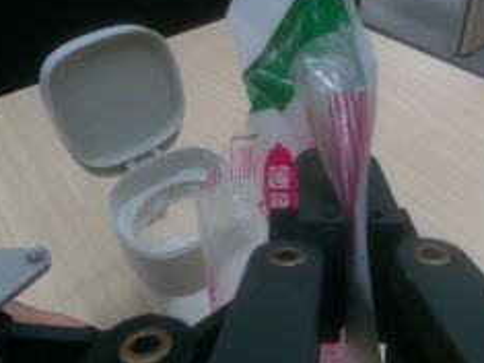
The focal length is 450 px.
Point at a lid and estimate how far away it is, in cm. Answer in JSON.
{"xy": [110, 79], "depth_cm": 24.3}
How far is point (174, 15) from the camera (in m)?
0.723
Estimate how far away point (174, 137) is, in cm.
28.2
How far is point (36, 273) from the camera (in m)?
0.141
